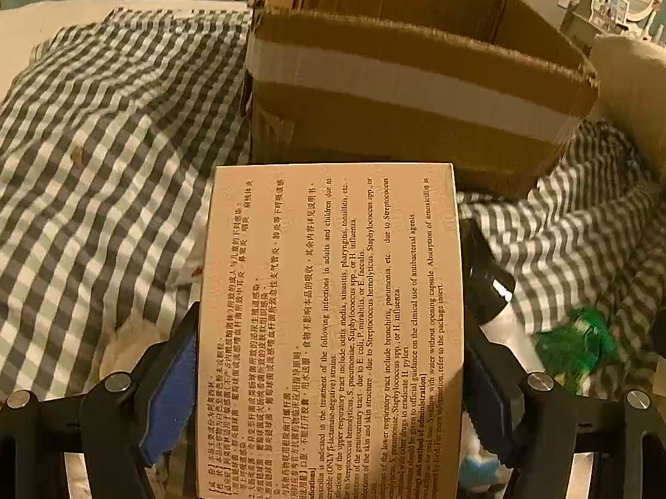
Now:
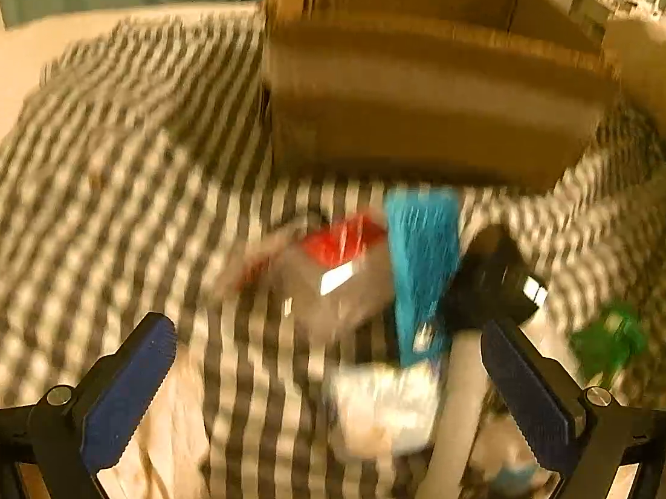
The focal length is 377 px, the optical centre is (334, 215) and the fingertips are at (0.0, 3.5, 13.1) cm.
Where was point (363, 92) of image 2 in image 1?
[344, 88]
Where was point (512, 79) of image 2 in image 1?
[492, 85]
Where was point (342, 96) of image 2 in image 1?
[323, 90]
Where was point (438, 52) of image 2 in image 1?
[421, 55]
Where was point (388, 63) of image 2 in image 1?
[370, 62]
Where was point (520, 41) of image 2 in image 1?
[501, 48]
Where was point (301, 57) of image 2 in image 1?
[286, 51]
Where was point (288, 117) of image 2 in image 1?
[268, 108]
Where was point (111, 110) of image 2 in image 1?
[97, 92]
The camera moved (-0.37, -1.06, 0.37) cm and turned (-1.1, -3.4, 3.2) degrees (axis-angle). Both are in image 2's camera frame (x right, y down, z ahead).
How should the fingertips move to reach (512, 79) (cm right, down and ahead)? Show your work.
In image 1: (492, 85)
Lens distortion: too large to triangulate
Depth by eye ≈ 22.5 cm
Right of the camera ≈ 12.2 cm
Down from the camera ≈ -9.3 cm
Offset = (right, down, depth) - fingertips = (12.2, -9.3, 22.5) - (0.0, 3.5, 13.1) = (12.2, -12.8, 9.4) cm
Between the fingers? no
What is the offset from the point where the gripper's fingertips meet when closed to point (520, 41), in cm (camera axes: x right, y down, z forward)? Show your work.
In image 1: (501, 48)
Lens distortion: too large to triangulate
Depth by eye ≈ 20.8 cm
Right of the camera ≈ 12.4 cm
Down from the camera ≈ -11.5 cm
Offset = (right, down, depth) - fingertips = (12.4, -11.5, 20.8) - (0.0, 3.5, 13.1) = (12.4, -15.0, 7.7) cm
Between the fingers? no
